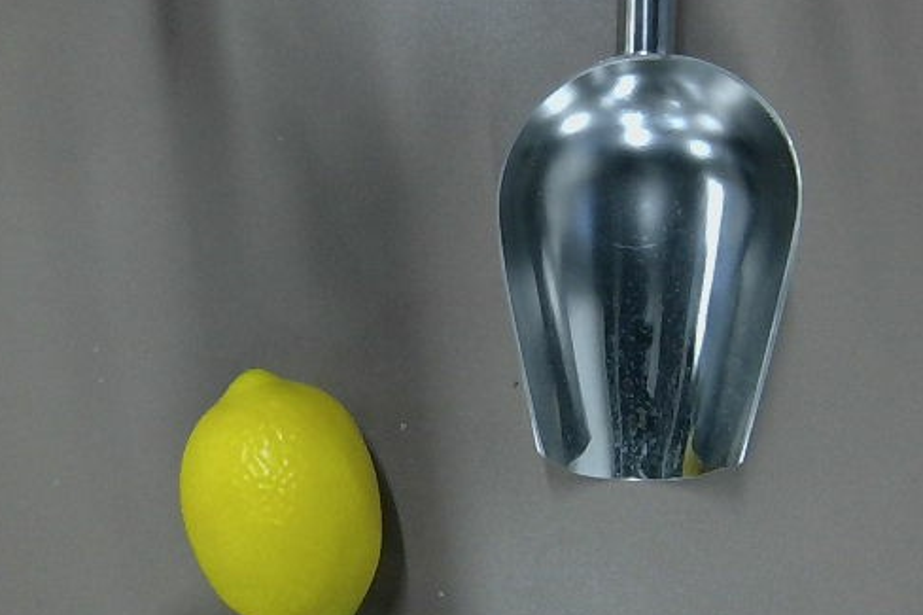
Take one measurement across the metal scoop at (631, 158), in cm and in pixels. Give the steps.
Actual size ≈ 9.2 cm
Opposite edges: (507, 158), (797, 158)
Size in pixels = 797 - 507 = 290 px
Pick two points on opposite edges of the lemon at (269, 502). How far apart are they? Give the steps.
Actual size ≈ 7.0 cm
Opposite edges: (180, 474), (382, 538)
Size in pixels = sqrt((382 - 180)^2 + (538 - 474)^2) = 212 px
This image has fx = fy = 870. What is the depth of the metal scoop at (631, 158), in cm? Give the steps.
Distance from the camera = focal length * actual size / size in pixels = 870 * 9.2 / 290 = 27.6 cm
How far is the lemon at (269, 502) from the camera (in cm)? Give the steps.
Distance from the camera = focal length * actual size / size in pixels = 870 * 7.0 / 212 = 28.7 cm
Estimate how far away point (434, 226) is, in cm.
33.3
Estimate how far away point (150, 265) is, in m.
0.344
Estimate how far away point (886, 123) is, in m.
0.315
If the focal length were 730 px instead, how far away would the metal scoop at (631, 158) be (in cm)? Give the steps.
Distance from the camera = focal length * actual size / size in pixels = 730 * 9.2 / 290 = 23.2 cm
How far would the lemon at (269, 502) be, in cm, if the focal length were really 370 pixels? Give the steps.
Distance from the camera = focal length * actual size / size in pixels = 370 * 7.0 / 212 = 12.2 cm
